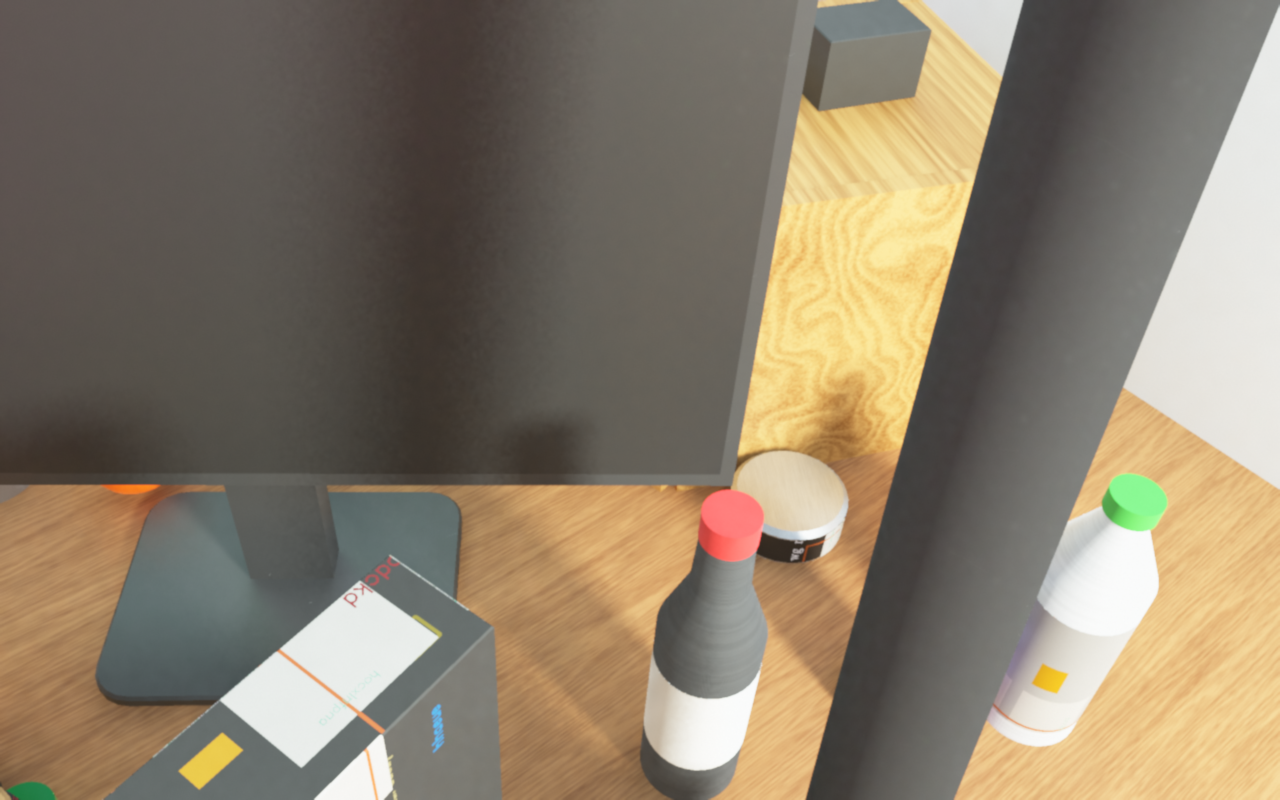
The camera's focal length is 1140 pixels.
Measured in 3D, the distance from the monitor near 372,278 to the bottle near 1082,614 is 43 cm.
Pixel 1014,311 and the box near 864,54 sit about 52 cm from each other.
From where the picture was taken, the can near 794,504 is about 81 cm away.
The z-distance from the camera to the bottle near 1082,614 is 63 cm.
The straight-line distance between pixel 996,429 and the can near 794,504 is 51 cm.
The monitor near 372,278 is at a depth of 59 cm.
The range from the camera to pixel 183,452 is 67 cm.
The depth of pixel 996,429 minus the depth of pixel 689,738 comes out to -33 cm.
